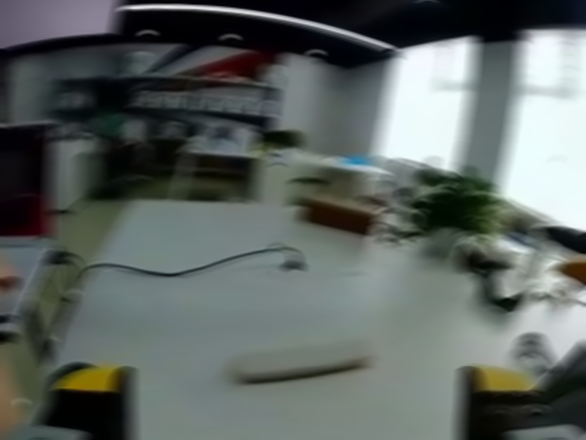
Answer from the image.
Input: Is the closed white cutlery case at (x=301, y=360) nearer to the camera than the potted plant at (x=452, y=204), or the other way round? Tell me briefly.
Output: Looks like the closed white cutlery case.
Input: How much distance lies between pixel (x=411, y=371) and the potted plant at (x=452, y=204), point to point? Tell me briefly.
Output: About 0.748 meters apart.
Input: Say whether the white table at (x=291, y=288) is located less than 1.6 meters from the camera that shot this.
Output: yep
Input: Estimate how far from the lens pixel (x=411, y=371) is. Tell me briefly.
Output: The camera is 0.461 meters from pixel (x=411, y=371).
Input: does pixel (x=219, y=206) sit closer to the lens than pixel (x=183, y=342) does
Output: nope
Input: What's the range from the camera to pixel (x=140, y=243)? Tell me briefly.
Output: The depth is 0.796 meters.
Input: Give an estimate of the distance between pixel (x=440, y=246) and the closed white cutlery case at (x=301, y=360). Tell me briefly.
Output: I'd say 0.821 meters.
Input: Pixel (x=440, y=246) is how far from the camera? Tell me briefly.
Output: Around 1.053 meters.
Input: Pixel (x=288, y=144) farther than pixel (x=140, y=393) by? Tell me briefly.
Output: Pixel (x=288, y=144) sits 3.444 meters further back.
